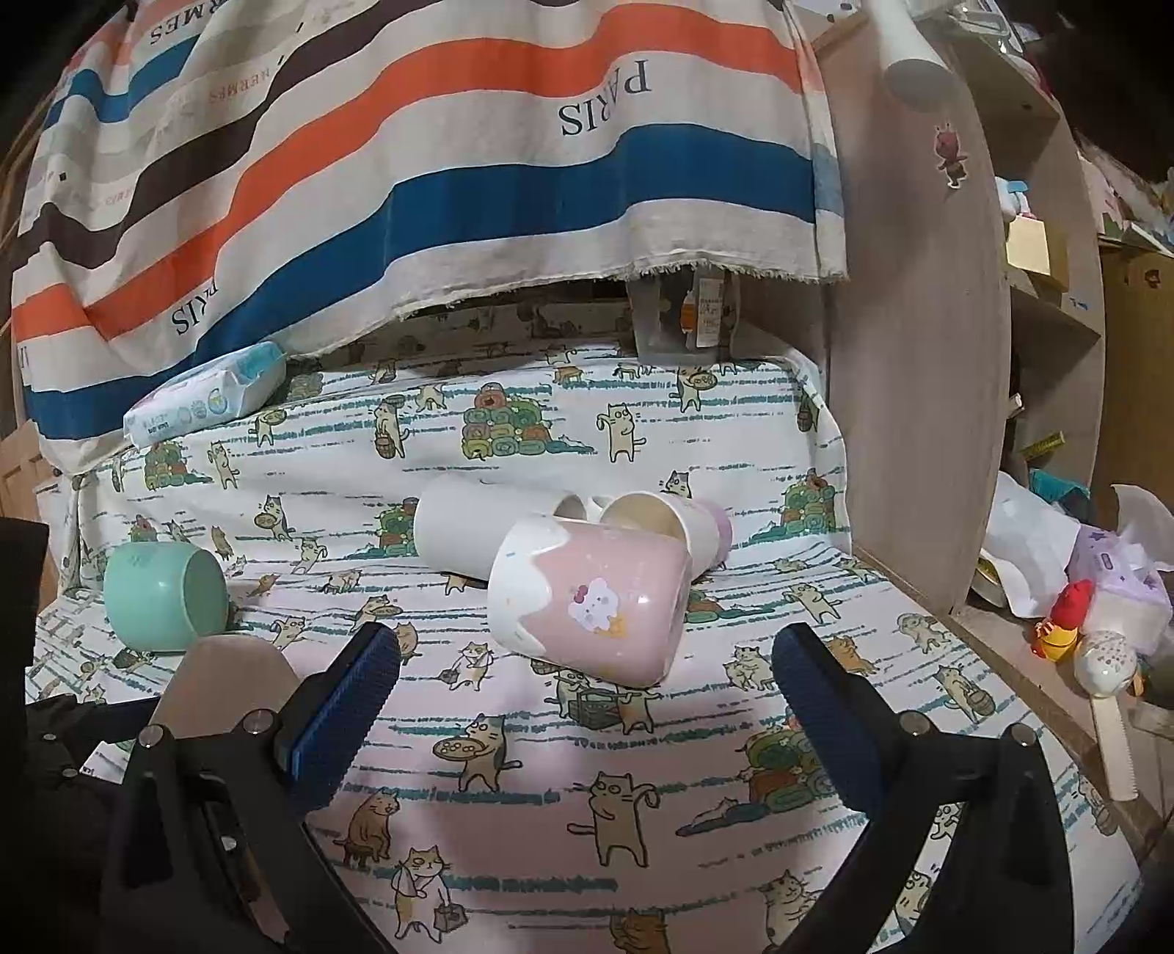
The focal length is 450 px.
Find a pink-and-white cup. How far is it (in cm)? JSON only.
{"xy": [588, 597], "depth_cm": 20.6}
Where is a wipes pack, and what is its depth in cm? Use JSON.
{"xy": [226, 389], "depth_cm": 32.2}
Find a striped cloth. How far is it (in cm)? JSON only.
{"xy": [299, 173], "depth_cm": 28.6}
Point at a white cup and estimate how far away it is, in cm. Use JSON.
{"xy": [462, 521], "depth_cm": 31.2}
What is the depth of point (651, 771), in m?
0.179
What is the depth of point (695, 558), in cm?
30.5
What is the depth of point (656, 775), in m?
0.176
